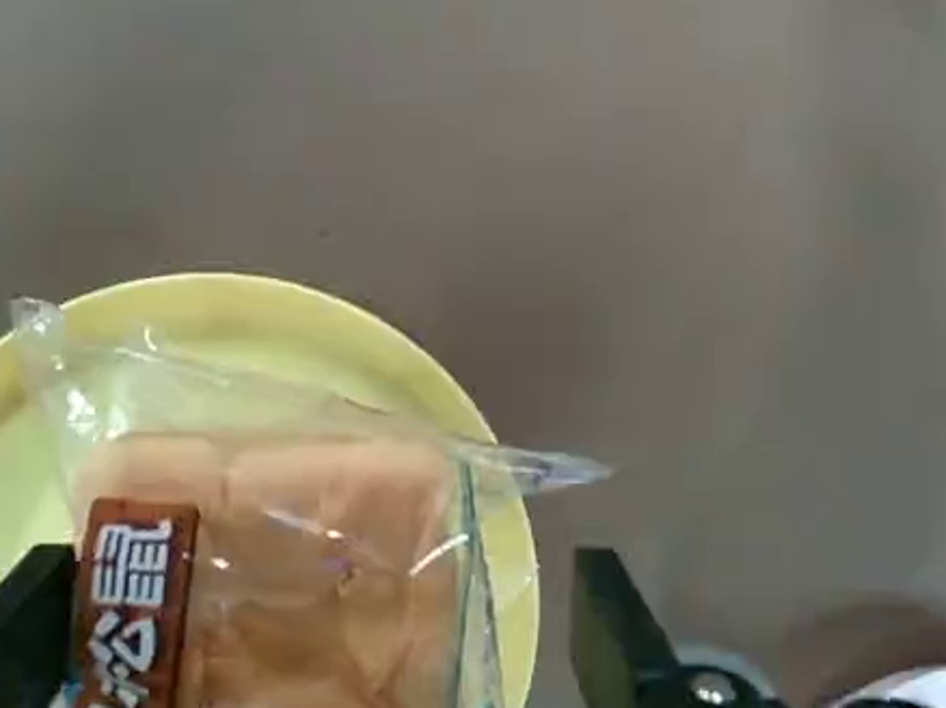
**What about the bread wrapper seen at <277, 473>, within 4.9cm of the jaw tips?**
yes

